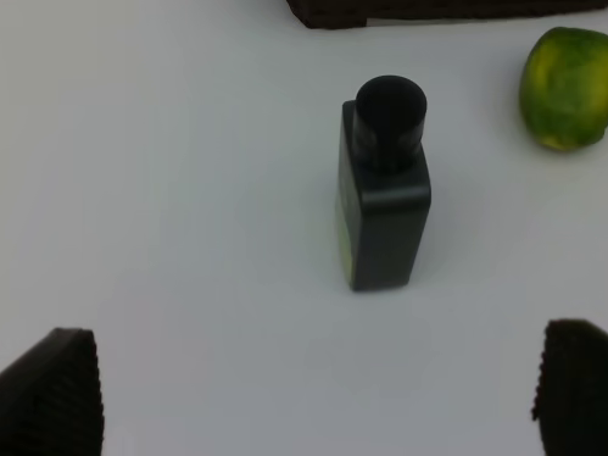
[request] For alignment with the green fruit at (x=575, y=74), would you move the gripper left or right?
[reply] right
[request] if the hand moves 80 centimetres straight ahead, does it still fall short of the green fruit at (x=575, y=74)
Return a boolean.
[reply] False
